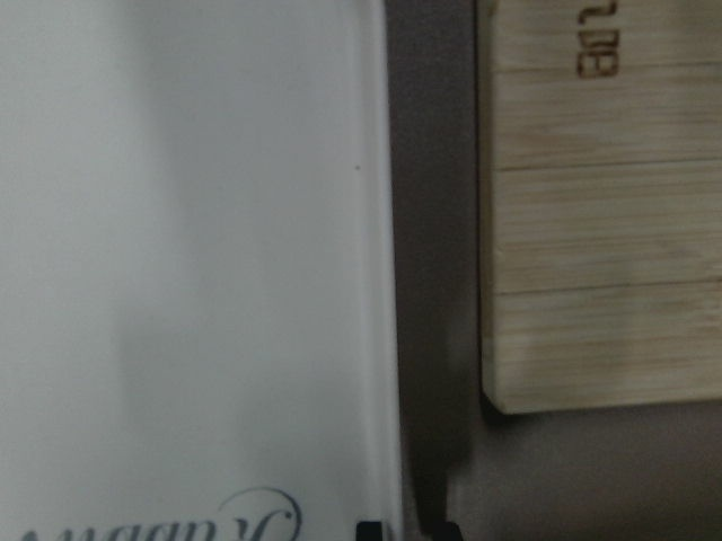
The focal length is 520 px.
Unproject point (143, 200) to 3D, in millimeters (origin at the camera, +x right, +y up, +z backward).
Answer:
(-58, 18, -138)

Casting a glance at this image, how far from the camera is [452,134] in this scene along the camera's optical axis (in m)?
0.138

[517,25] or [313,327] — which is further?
[313,327]

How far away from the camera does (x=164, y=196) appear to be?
13.8cm

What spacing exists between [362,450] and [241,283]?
0.200 feet

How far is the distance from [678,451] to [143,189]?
17.3 centimetres

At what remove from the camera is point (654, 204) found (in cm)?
12.8

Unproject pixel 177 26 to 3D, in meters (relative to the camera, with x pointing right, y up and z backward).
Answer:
(-0.046, 0.061, -0.130)

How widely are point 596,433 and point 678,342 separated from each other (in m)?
0.039

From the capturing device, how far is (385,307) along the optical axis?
0.144m

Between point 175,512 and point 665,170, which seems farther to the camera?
point 175,512

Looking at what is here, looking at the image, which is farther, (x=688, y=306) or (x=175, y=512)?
(x=175, y=512)

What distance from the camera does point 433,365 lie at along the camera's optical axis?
5.90 inches

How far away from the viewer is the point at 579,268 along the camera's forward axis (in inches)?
5.14

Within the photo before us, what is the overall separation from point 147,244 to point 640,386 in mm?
136

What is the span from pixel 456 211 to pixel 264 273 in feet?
0.180

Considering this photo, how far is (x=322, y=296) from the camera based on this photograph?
0.145 meters

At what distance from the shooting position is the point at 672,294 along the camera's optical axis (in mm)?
133

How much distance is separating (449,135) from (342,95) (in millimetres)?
30

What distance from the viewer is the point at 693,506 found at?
162 millimetres

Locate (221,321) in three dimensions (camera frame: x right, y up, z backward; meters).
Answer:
(-0.039, -0.015, -0.145)
